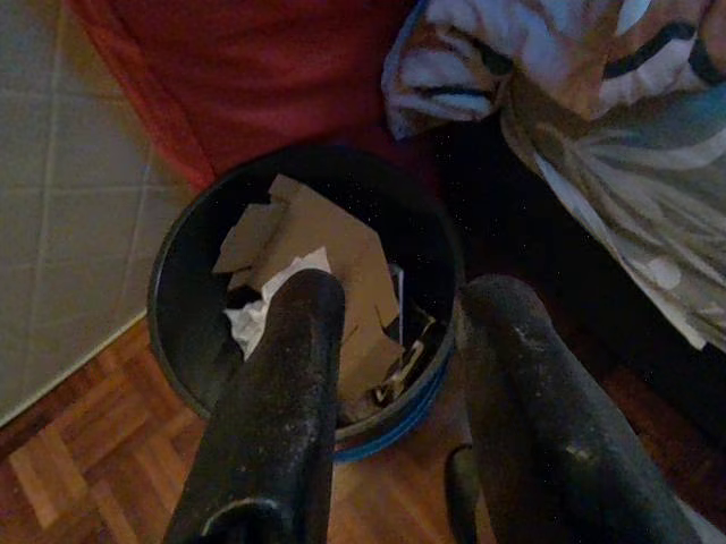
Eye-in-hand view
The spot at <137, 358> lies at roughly 72.4 cm from the camera.
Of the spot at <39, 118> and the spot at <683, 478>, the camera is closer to the spot at <39, 118>.
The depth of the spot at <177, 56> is 32.7 cm.
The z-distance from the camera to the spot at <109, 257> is 61.2 cm.
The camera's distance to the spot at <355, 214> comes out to 52.6 cm.
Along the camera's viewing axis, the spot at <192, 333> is 47.1 cm out.
